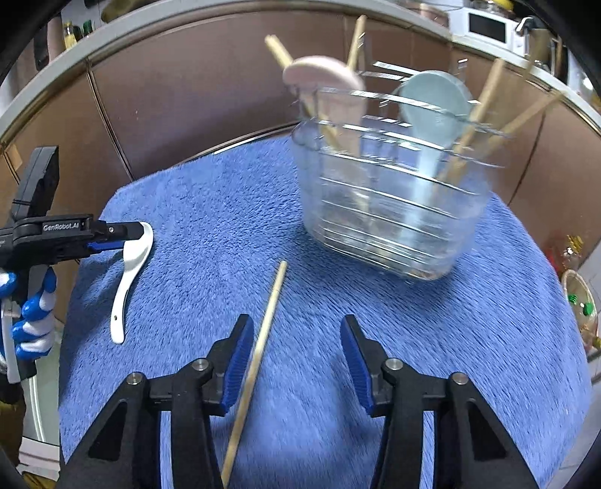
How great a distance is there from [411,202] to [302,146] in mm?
81

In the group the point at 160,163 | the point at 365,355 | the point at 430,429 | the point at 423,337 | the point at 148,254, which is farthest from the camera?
the point at 160,163

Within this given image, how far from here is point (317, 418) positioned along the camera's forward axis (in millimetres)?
125

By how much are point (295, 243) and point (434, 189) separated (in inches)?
5.24

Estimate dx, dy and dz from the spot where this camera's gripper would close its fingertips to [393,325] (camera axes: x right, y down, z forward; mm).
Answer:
(72, 12, 30)

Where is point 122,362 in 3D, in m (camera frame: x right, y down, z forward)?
(-0.156, 0.090, 0.147)

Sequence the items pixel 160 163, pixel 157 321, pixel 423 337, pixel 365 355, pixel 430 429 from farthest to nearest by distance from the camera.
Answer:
pixel 160 163
pixel 157 321
pixel 423 337
pixel 430 429
pixel 365 355

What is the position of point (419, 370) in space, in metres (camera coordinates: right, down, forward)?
(0.087, 0.078, 0.135)

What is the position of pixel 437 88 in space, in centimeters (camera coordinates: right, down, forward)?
(9.1, -11.3, 9.7)

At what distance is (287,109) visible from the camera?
0.466 m

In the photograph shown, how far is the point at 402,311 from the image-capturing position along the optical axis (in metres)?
0.165

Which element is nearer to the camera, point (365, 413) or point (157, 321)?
point (365, 413)

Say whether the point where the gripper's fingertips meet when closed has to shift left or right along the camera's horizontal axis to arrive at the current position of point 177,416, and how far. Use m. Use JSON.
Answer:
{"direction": "left", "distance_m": 0.037}

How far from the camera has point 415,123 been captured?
0.119 metres

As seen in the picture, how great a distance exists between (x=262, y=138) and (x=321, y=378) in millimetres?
507

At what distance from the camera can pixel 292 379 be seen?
0.143 metres

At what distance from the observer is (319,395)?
0.135 m

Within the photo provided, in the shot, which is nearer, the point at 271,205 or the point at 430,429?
the point at 430,429

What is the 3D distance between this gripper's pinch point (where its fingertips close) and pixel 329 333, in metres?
0.041

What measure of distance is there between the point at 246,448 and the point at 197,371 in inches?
3.62

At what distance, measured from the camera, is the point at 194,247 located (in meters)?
0.220

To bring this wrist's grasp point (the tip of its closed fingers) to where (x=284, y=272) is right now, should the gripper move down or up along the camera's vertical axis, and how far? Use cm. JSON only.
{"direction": "up", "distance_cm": 2.7}

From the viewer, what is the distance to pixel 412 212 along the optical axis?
13.0 cm

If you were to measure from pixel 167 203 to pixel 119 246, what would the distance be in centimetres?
9.7

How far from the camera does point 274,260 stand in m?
0.204

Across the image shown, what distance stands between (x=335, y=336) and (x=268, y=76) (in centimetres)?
51.8

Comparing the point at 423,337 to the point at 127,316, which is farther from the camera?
the point at 127,316
